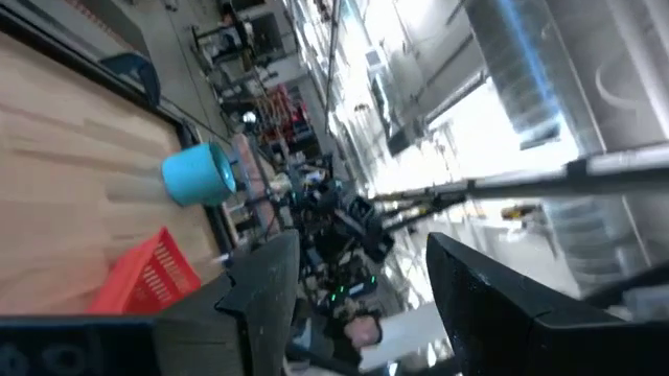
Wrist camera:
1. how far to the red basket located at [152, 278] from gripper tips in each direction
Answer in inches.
left by 9.3 inches, down by 7.3 inches and forward by 10.0 inches
